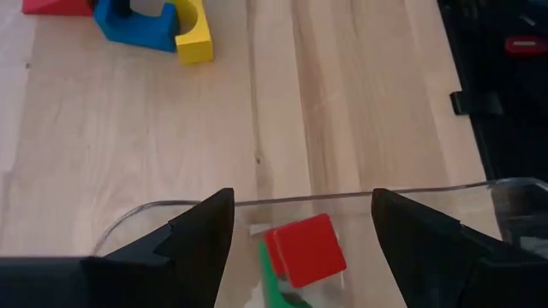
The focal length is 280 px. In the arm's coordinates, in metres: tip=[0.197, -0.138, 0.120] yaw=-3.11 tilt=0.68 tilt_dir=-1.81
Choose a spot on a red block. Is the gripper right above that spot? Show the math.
Red block: pixel (307, 251)
Where the gripper would land: (256, 225)
Offset right in the picture ≈ 0.021 m
Offset up in the picture ≈ -0.019 m
Picture right, in the arm's axes = (cos(yaw), sin(yaw)) = (cos(-3.11), sin(-3.11)) = (-1.000, -0.032)
Picture up, in the arm's axes = (-sin(yaw), cos(yaw)) = (0.032, -1.000)
Move = offset right × picture right + offset up × picture up = 0.021 × (-1.000, -0.032) + (-0.019) × (0.032, -1.000) = (-0.022, 0.018) m
Target = tip + move = (0.197, -0.138) + (-0.022, 0.018) = (0.175, -0.120) m
Length of the move = √((-0.022)² + 0.018²) = 0.028 m
Lined up (within 0.02 m)? 0.028 ≥ 0.02, so no
